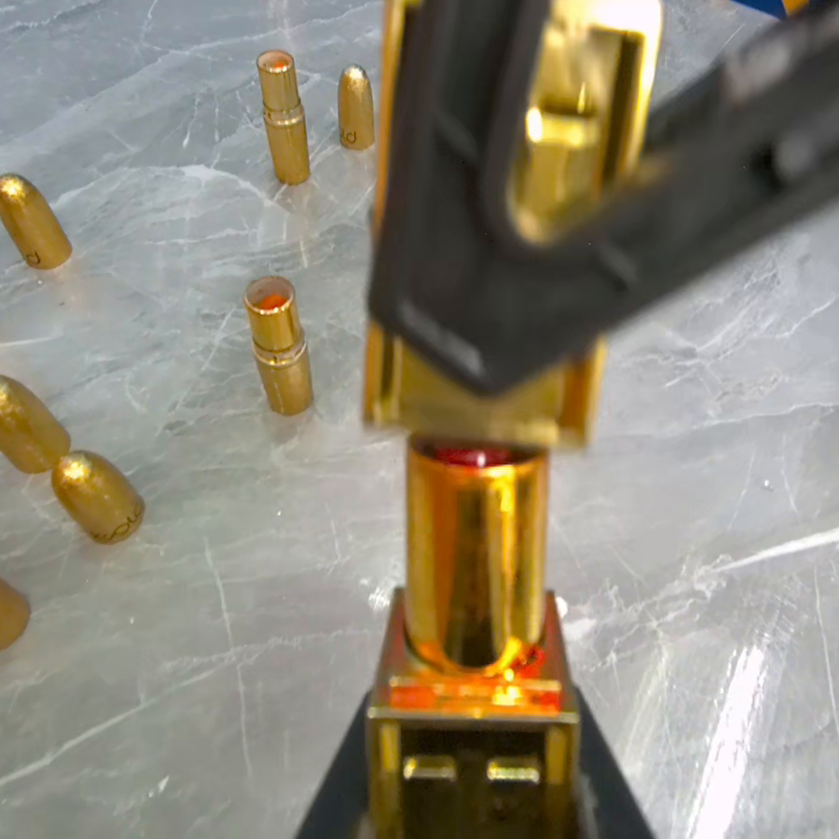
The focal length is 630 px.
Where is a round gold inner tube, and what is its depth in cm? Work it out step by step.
Position in the image: (474, 551)
Opposite edges: (474, 673), (478, 443)
Apparent span = sqrt((478 - 474)^2 + (673 - 443)^2) = 230 px
True span ≈ 2.5 cm
Distance from the camera = focal length * true span / apparent span = 630 * 2.5 / 230 = 6.8 cm
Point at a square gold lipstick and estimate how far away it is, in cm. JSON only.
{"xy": [472, 783], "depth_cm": 7.0}
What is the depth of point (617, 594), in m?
0.227
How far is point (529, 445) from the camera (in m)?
0.068
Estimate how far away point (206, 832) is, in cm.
17.7
